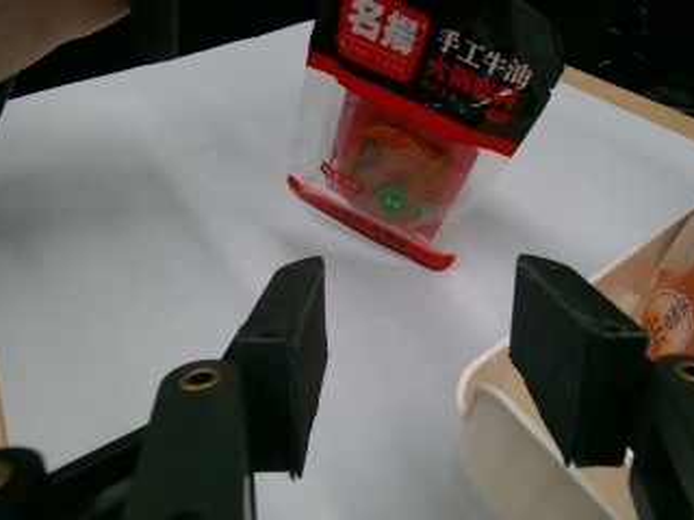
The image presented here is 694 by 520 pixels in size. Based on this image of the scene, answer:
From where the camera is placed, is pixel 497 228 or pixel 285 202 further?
pixel 285 202

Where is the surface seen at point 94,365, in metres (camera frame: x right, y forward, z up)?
(-0.135, 0.262, -0.057)

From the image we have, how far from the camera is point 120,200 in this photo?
0.36m

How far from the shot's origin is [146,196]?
36.5cm

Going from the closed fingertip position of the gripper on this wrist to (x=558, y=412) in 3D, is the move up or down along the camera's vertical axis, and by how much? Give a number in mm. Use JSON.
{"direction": "down", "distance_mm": 20}

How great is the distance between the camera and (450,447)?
215 millimetres

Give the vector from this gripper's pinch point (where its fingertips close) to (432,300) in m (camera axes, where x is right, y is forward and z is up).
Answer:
(0.034, 0.164, -0.017)

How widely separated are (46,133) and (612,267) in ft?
1.53

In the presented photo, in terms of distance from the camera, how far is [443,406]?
0.23m

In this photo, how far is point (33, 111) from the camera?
466 millimetres

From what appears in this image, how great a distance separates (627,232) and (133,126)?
41.6 centimetres

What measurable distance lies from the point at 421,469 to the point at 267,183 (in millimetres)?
238

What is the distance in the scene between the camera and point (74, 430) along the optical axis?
0.24 metres

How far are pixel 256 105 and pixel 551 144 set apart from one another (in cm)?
27.0

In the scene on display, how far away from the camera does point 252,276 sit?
0.30 m

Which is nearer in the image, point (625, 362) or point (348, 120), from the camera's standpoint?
point (625, 362)

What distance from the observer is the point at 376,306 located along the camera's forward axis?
275 millimetres

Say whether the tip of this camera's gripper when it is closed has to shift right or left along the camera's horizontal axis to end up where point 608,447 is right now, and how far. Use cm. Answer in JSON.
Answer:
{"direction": "right", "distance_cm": 2.5}

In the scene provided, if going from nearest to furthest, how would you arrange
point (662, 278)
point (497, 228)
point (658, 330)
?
point (658, 330) < point (662, 278) < point (497, 228)

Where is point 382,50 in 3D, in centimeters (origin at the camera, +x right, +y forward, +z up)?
(1.6, 21.2, 9.5)

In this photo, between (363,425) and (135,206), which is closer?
(363,425)

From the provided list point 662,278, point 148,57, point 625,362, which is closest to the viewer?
point 625,362

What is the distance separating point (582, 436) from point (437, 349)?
18.0cm

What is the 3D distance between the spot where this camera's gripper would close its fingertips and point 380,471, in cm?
13.2

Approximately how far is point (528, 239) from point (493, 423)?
186mm

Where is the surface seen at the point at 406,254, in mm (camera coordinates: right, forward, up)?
(38, 296, 3)

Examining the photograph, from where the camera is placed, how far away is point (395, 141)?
238 millimetres
